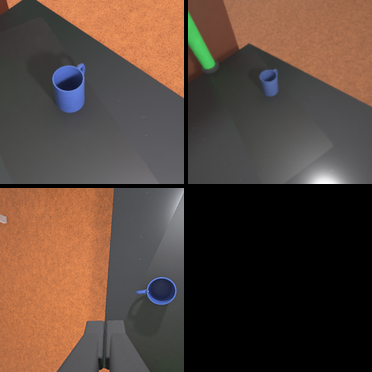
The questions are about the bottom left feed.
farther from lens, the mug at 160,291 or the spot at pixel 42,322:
the spot at pixel 42,322
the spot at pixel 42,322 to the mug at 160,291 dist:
1.7 metres
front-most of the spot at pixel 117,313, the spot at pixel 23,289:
the spot at pixel 117,313
